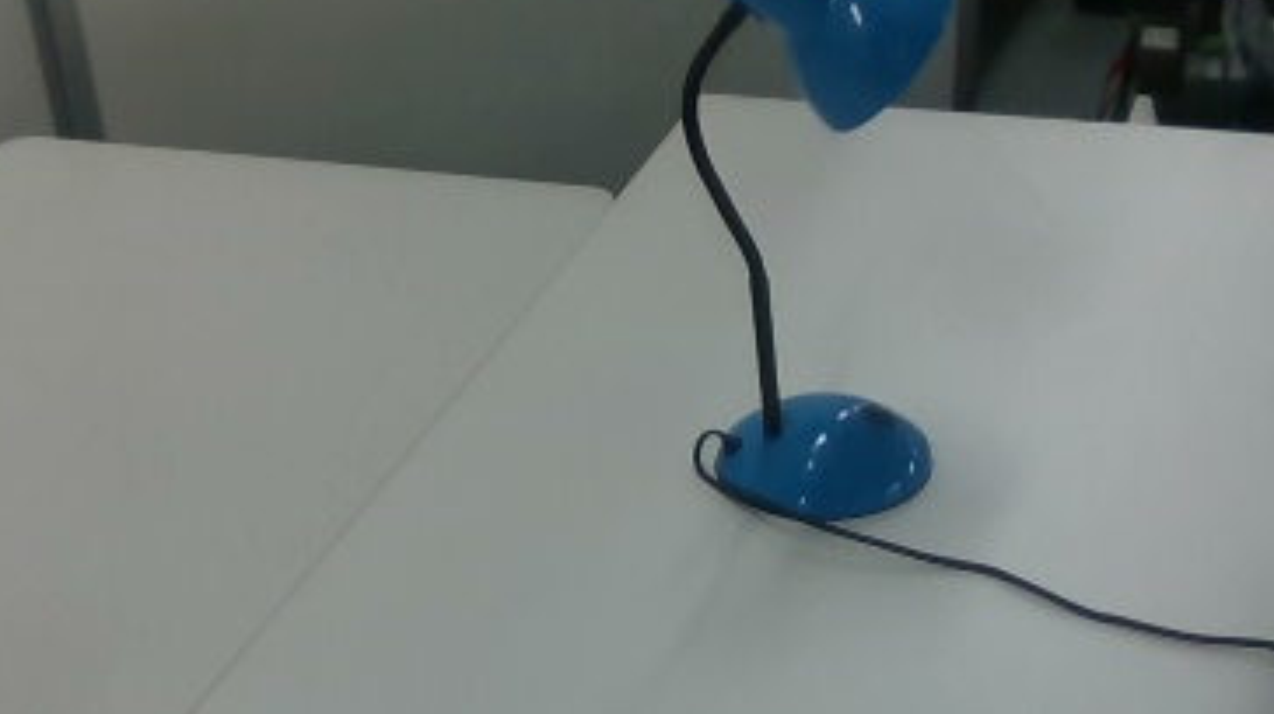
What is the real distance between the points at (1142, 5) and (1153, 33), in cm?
2.5
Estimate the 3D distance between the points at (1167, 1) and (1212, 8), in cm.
12.1
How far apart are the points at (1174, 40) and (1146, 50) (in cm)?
1.4
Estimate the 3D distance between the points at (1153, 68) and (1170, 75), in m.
0.011
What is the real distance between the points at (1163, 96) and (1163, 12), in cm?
5.4
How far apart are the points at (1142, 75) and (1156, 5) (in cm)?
4.3
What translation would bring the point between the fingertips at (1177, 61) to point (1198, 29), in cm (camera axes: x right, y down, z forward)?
1.9, -2.5, 3.0
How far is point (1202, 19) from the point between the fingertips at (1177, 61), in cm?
4.4
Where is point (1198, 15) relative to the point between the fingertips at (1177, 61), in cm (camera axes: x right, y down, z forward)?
1.8, -3.1, 2.6
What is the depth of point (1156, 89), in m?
1.022
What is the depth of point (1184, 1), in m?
0.995
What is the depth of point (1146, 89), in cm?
102.4
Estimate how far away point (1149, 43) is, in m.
1.010
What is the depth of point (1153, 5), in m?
0.983
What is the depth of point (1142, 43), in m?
1.011
